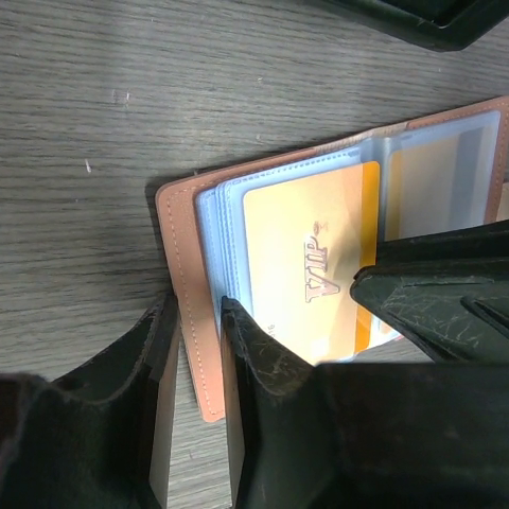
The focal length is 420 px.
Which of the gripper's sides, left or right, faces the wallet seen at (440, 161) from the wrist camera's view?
right
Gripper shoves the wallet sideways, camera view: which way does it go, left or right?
right
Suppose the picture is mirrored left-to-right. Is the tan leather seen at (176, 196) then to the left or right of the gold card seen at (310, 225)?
right
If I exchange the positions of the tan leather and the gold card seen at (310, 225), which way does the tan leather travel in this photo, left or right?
right
